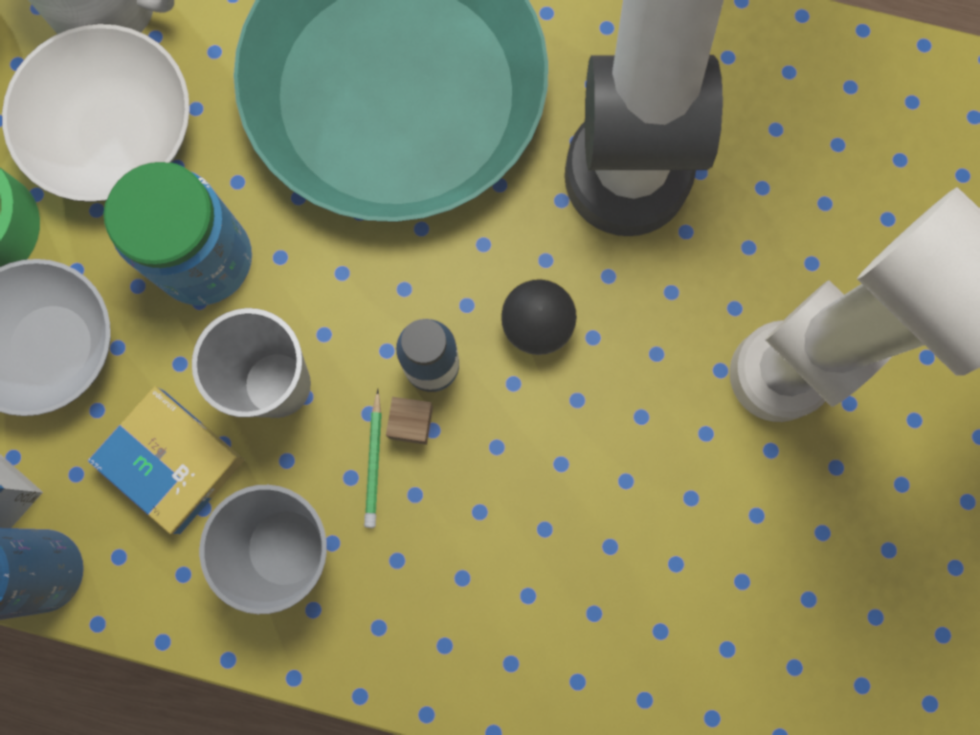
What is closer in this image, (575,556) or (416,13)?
(575,556)

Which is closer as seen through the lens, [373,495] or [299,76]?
[373,495]

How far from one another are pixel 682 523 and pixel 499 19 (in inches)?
16.55

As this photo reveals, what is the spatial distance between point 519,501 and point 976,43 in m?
0.52

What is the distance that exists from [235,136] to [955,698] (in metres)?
0.69

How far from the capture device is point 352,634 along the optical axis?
769 mm

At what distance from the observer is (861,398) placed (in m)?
0.80

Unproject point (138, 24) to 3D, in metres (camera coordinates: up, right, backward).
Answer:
(0.275, -0.282, -0.837)

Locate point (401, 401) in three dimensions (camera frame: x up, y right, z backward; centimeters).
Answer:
(-2.5, -6.5, -76.8)

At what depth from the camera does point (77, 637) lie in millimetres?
769

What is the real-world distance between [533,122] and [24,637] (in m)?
1.04

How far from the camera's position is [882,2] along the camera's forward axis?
1.53 m

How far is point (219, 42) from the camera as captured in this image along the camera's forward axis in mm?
846

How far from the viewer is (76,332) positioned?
80.3 centimetres

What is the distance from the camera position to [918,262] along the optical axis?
43.1 cm

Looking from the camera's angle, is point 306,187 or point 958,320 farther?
point 306,187

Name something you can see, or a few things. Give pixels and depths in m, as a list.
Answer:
- bowl (94, 110): 0.832 m

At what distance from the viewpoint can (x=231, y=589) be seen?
2.337 ft
